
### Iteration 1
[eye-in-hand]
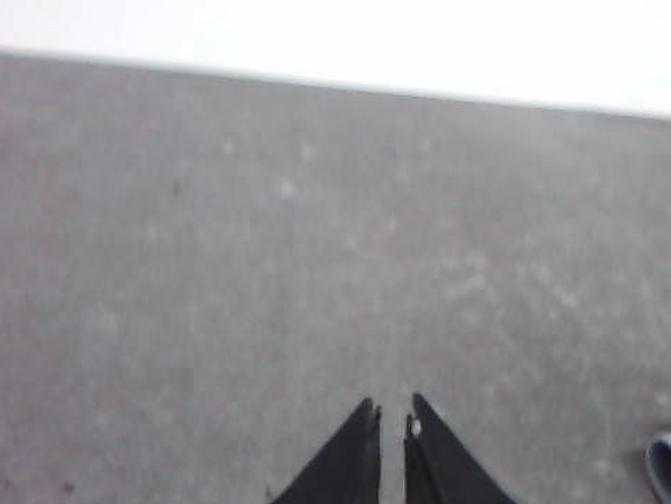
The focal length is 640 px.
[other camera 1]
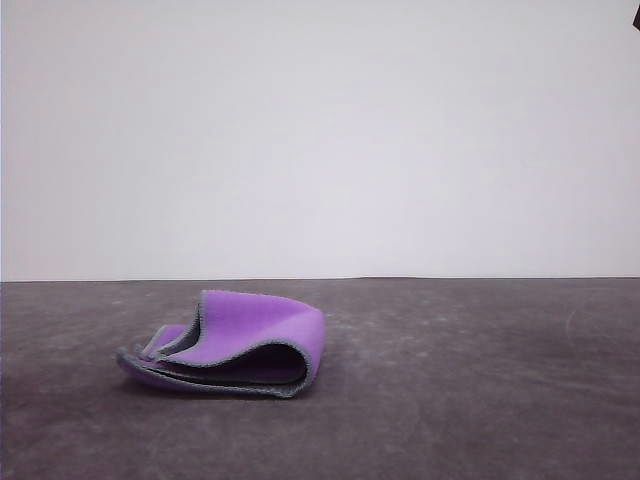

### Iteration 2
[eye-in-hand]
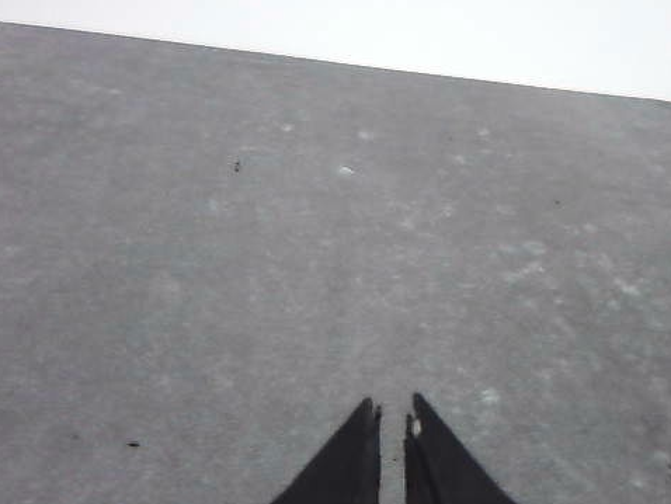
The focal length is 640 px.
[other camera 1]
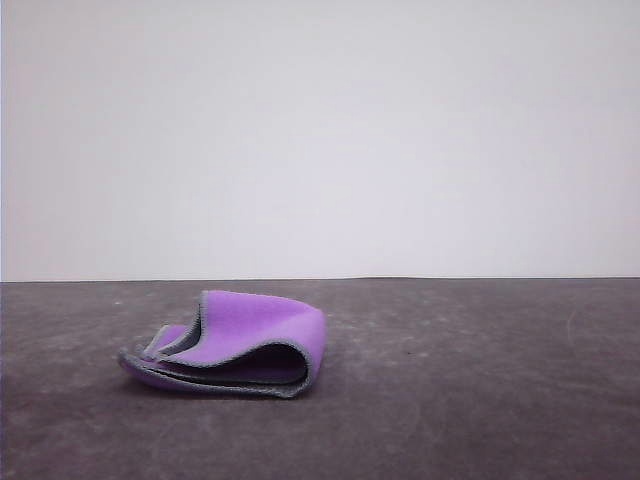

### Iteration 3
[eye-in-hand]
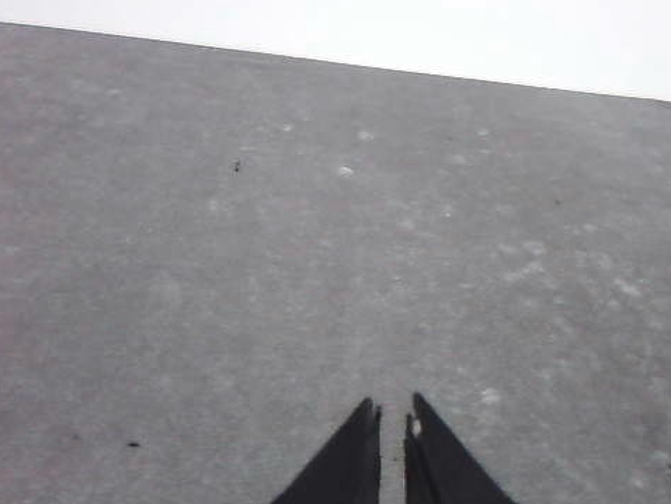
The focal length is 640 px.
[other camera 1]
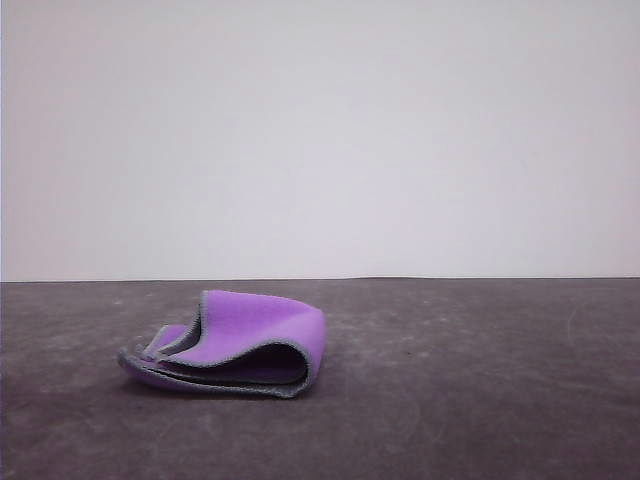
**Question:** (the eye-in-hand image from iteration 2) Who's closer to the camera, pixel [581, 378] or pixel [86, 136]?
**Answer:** Pixel [581, 378].

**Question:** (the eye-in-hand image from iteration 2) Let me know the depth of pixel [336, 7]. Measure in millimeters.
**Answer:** About 686 millimetres.

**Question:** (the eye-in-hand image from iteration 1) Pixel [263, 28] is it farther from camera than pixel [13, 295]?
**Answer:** Yes.

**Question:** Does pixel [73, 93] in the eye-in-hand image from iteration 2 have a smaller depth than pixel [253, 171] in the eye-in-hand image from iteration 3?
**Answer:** No.

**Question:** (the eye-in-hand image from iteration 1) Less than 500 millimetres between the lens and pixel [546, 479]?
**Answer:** Yes.

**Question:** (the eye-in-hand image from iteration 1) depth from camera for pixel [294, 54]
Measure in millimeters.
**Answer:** About 705 millimetres.

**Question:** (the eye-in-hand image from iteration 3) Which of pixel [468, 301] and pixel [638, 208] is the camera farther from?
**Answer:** Pixel [638, 208].

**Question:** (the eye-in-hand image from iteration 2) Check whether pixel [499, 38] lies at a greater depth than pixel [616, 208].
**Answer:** Yes.

